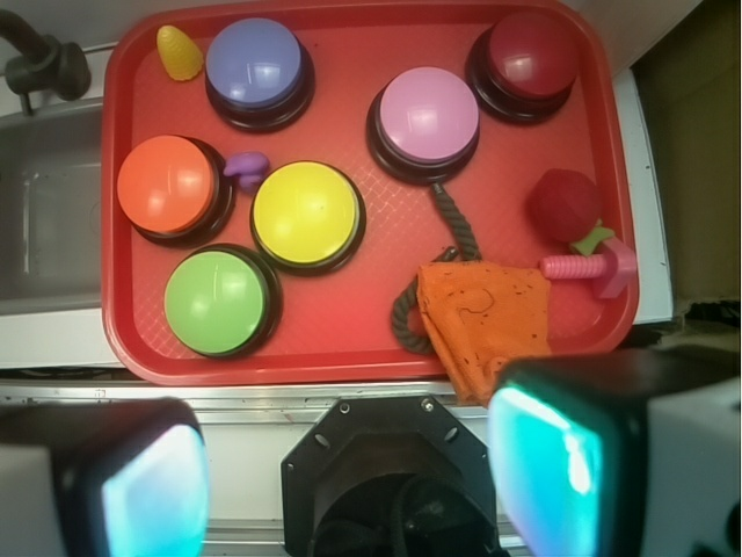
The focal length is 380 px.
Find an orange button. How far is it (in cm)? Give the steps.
Location: (166, 176)
Endpoints: (166, 136), (166, 232)
Size in pixels = 232 - 136 = 96 px
Physical size ≈ 6.8 cm
Distance from the camera = focal length · physical size / size in pixels = 380 · 6.8 / 96 = 26.9 cm
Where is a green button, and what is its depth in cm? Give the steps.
Location: (215, 298)
Endpoints: (191, 348), (237, 257)
Size in pixels = √((237 - 191)² + (348 - 257)²) = 102 px
Physical size ≈ 7.1 cm
Distance from the camera = focal length · physical size / size in pixels = 380 · 7.1 / 102 = 26.5 cm
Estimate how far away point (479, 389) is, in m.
0.253
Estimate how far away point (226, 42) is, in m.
0.270
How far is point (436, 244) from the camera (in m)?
0.296
